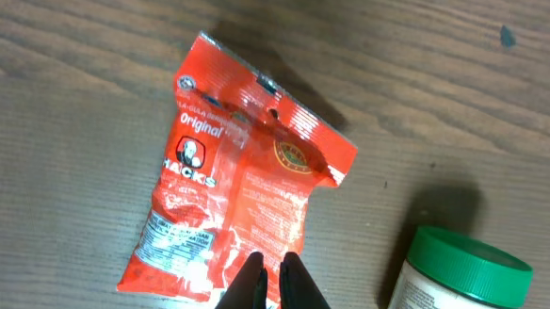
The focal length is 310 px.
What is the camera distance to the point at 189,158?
17.8 cm

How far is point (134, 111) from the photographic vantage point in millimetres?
195

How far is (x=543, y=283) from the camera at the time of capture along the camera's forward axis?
253mm

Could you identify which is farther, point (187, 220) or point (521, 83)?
point (521, 83)

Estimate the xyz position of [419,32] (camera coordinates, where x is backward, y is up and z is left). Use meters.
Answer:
(-0.213, 0.084, -0.100)

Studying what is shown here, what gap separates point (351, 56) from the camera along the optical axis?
20.9 centimetres

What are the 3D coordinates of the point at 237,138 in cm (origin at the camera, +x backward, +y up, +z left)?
(-17.8, 0.9, 2.2)

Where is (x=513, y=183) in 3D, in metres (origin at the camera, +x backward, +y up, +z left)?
(-0.237, -0.022, -0.185)

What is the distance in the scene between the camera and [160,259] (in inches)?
7.38

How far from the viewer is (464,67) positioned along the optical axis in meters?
0.220

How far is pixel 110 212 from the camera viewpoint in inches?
7.88

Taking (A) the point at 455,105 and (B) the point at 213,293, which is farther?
(A) the point at 455,105

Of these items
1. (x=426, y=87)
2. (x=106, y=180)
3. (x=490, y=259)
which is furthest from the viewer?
(x=426, y=87)

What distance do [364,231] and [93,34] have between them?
22.4cm

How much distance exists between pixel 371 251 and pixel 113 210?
7.30 inches

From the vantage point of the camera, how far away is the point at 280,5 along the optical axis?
19.9 centimetres

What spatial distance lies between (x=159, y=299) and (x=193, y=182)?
3.82 inches

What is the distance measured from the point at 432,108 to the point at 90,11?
0.770 ft

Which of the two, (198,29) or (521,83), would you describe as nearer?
(198,29)

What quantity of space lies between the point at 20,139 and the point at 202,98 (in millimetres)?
121

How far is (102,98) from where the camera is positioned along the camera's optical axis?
0.191m

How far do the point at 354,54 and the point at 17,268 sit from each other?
26.7cm

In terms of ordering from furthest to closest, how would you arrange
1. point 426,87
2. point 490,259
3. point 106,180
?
point 426,87 > point 106,180 > point 490,259
